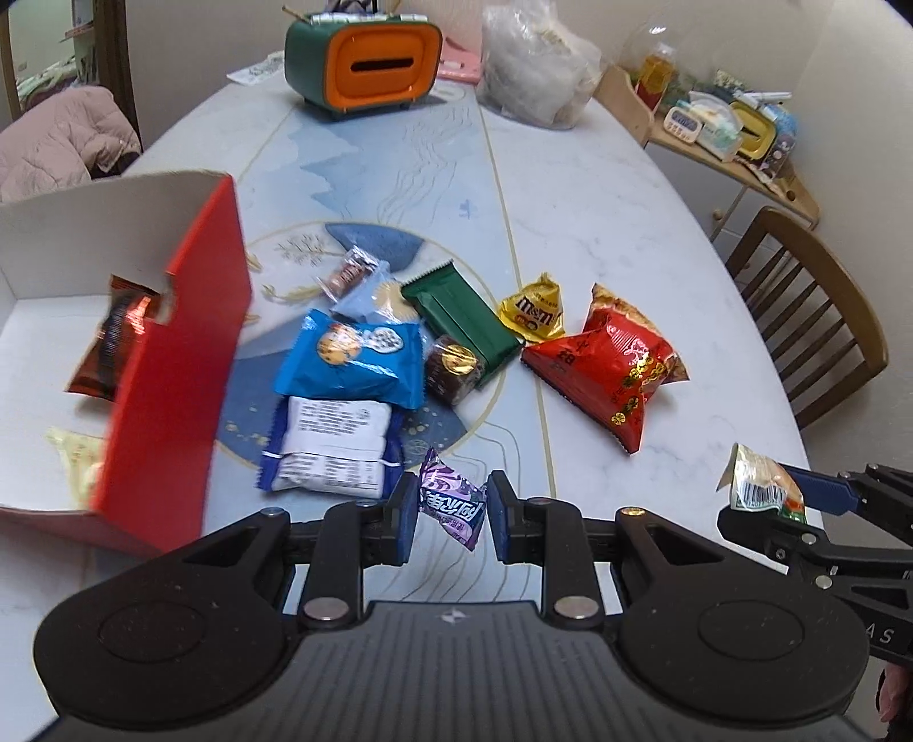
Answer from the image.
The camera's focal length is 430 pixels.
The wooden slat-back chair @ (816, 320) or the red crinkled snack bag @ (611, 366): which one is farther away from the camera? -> The wooden slat-back chair
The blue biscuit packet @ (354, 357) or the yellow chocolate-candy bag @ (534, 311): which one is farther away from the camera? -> The yellow chocolate-candy bag
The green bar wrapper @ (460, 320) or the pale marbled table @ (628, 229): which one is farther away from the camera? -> The pale marbled table
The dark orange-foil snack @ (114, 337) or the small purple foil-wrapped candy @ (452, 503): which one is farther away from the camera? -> The dark orange-foil snack
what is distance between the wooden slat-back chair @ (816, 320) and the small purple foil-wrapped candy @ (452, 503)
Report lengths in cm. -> Approx. 100.2 centimetres
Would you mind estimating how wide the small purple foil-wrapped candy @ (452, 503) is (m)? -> Approx. 0.017 metres
